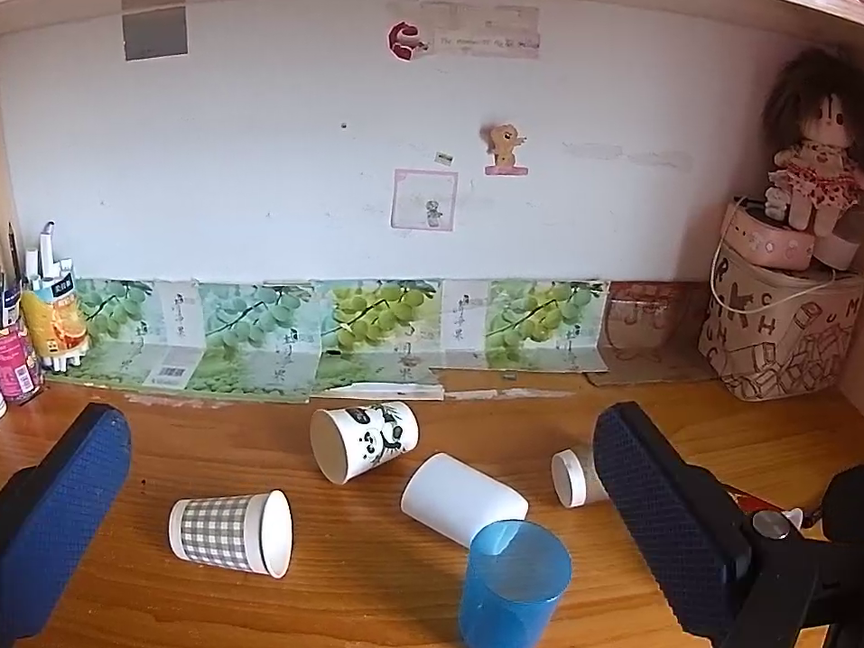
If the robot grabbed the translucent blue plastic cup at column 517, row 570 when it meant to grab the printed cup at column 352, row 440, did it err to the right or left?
Right
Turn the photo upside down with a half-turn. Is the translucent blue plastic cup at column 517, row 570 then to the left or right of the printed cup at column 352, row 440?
Left
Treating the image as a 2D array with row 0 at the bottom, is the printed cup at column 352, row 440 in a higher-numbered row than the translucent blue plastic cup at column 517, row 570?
Yes
